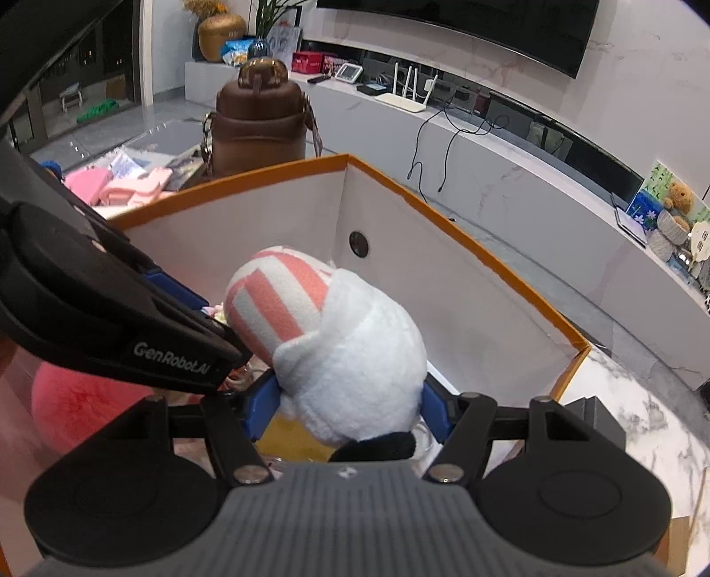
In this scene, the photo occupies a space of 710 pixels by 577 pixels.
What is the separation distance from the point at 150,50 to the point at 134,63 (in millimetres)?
219

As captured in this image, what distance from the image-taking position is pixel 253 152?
0.988ft

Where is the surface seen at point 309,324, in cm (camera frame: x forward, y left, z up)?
(11.6, 1.4, -0.9)

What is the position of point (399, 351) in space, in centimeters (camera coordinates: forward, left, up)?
(11.7, -1.8, -1.9)

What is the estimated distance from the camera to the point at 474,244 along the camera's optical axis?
0.608ft

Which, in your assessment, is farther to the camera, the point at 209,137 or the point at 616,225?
the point at 616,225

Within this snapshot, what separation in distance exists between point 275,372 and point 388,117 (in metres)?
1.295

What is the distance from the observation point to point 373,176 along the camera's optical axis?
0.744ft

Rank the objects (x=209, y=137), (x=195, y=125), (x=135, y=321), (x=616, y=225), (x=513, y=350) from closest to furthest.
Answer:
(x=135, y=321) < (x=513, y=350) < (x=209, y=137) < (x=195, y=125) < (x=616, y=225)

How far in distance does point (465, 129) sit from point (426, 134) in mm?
156

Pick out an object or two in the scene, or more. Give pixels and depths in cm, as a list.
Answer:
- marble table (621, 399): 26.2 cm
- pink-and-white plush toy (337, 346): 11.5 cm

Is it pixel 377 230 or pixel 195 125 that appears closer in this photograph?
pixel 377 230

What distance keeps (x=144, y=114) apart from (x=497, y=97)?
6.986ft

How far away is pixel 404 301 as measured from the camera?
256 millimetres

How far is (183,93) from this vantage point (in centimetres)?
193.6

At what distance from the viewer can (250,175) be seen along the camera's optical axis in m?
0.195

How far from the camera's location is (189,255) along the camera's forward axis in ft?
0.670

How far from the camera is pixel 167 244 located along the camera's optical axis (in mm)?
186
